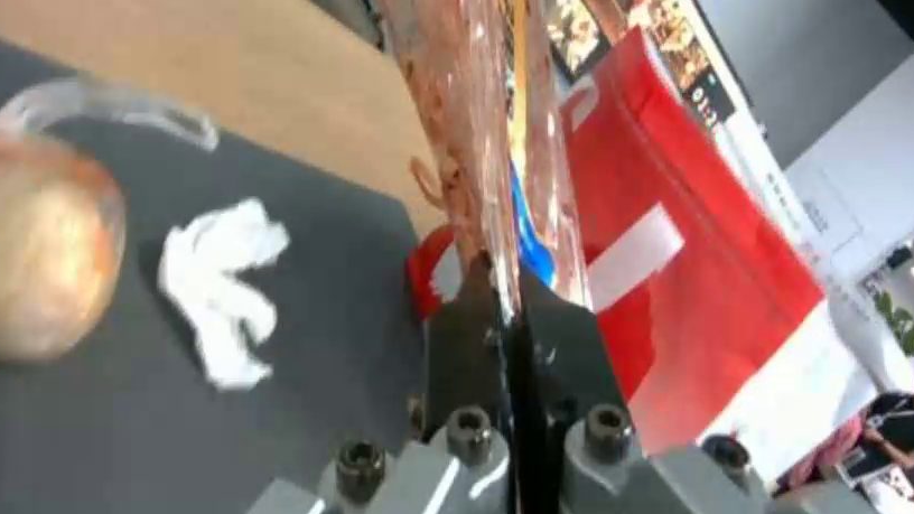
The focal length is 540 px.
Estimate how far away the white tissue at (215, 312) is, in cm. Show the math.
Actual size ≈ 12.1 cm
Edges: (207, 376), (230, 208)
Apparent size = √((230 - 207)² + (376 - 208)²) = 170 px
Distance = focal length × actual size / apparent size = 540 × 12.1 / 170 = 38.4 cm
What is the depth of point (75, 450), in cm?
26.5
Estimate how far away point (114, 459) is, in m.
0.277
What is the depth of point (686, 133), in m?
0.305
